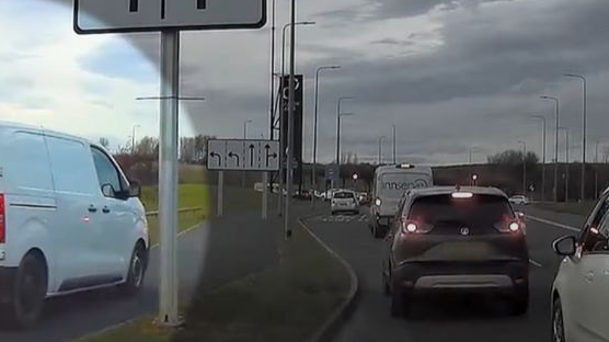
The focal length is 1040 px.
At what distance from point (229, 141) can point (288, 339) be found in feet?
45.3

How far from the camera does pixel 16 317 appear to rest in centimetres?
976

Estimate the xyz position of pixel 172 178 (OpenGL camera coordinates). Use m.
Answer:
(-1.33, -0.07, -10.44)

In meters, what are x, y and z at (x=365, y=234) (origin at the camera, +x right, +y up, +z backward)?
(2.30, -2.40, -39.94)

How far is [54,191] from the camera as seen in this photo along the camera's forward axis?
1049cm

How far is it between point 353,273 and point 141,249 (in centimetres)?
548

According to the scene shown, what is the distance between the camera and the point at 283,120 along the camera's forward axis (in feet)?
115

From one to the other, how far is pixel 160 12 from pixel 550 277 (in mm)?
11391

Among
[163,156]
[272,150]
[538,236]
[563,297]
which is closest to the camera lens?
[563,297]

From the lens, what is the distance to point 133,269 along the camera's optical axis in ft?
43.8

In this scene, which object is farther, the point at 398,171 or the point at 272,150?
the point at 398,171

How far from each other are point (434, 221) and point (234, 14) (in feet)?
14.9

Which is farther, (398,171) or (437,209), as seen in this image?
(398,171)

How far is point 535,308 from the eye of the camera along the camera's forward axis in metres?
14.1

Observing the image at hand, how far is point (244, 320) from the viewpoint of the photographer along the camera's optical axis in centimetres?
1146

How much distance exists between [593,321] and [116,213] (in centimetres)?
667

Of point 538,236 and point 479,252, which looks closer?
point 479,252

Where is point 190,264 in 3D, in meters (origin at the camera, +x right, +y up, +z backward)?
(-2.15, -1.76, -19.43)

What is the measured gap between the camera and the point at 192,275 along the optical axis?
17413 mm

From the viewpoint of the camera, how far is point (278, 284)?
1567cm

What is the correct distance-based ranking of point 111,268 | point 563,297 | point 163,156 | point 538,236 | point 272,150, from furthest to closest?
point 538,236 → point 272,150 → point 111,268 → point 163,156 → point 563,297

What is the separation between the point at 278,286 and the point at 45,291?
5547 mm

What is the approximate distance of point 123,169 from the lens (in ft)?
44.5
